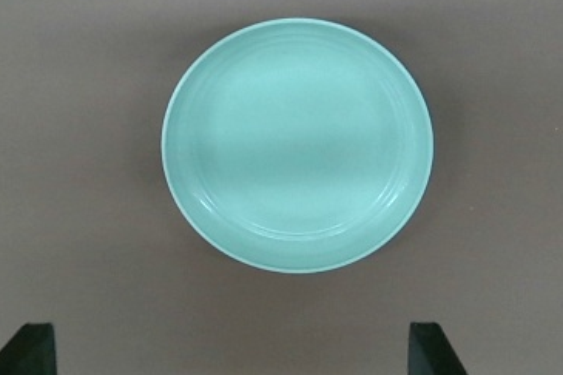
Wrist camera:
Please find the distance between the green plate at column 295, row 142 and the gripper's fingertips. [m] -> 0.295 metres
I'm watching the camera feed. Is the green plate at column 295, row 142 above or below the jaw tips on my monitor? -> above
